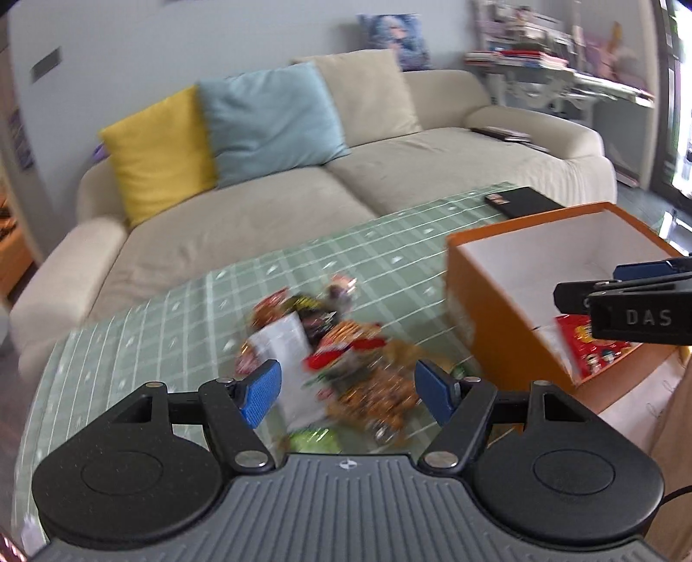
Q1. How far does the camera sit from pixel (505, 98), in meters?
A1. 1.389 meters

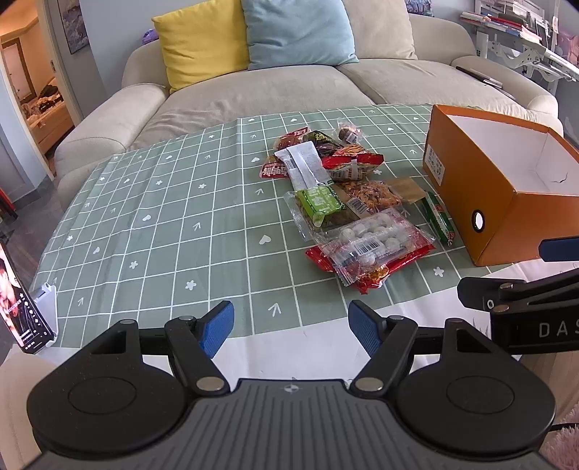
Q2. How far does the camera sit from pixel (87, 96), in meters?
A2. 1.837 meters

